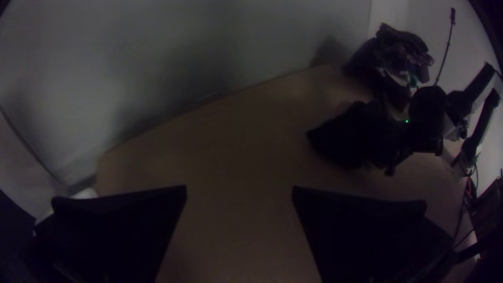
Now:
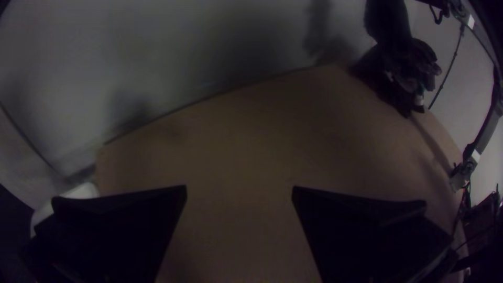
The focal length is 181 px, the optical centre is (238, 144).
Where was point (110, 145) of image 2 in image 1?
[111, 153]
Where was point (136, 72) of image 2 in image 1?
[135, 82]
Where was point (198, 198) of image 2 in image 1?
[195, 198]
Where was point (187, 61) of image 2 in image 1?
[183, 69]
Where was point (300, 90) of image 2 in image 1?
[294, 92]
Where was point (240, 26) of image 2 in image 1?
[232, 34]
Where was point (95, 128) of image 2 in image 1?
[97, 137]
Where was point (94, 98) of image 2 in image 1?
[95, 108]
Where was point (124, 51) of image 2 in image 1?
[123, 61]
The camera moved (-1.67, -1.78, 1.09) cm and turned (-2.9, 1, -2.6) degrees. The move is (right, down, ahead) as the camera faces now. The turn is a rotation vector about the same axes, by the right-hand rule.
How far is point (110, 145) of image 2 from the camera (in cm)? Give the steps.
In image 1: (111, 153)
Lens distortion: too large to triangulate
Depth: about 43.0 cm
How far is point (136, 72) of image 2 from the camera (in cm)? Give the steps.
In image 1: (135, 82)
Lens distortion: too large to triangulate
Depth: about 45.2 cm
